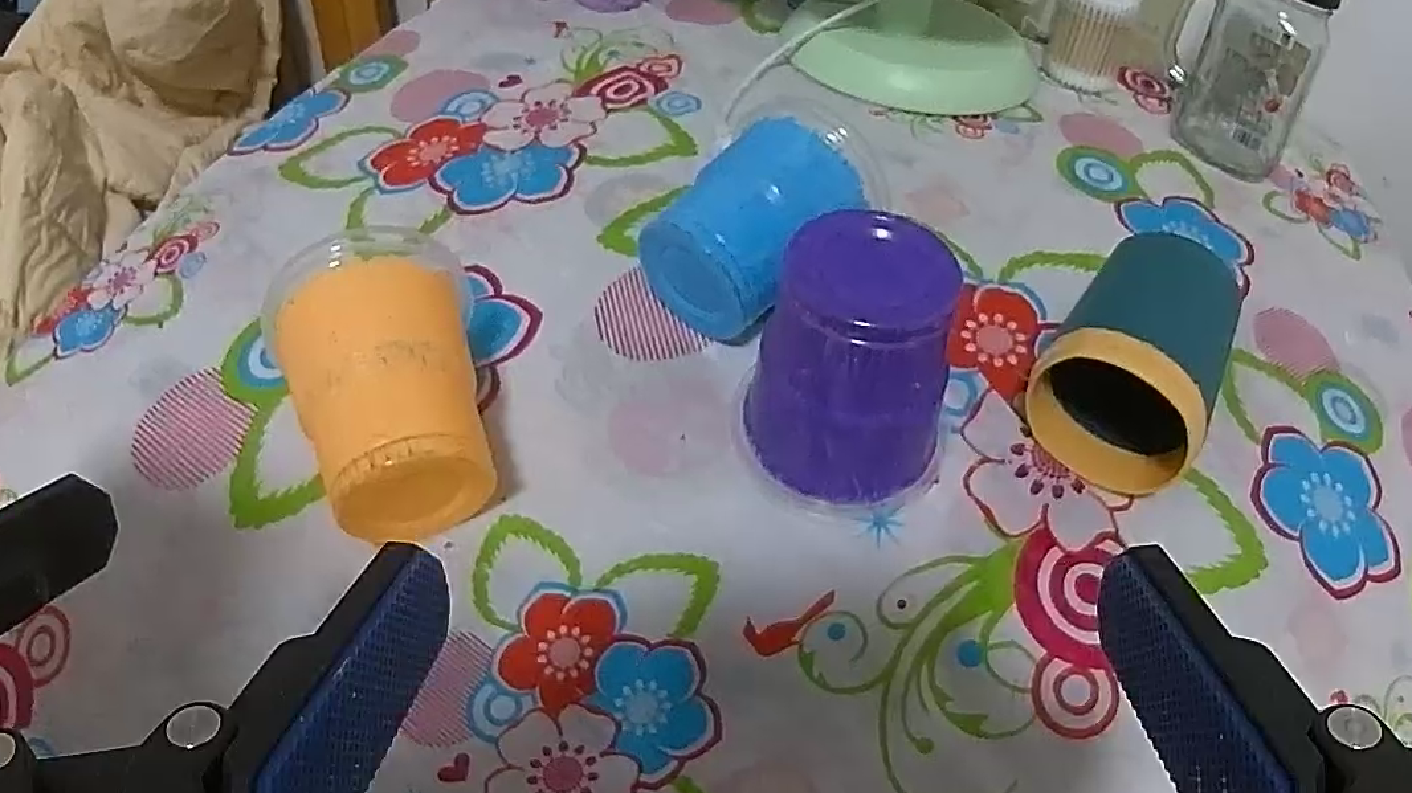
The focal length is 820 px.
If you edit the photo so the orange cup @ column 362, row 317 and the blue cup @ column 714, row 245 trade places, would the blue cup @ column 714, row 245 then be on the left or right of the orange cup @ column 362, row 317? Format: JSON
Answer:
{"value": "left"}
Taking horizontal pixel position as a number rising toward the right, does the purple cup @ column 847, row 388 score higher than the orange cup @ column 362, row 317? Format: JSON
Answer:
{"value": "yes"}
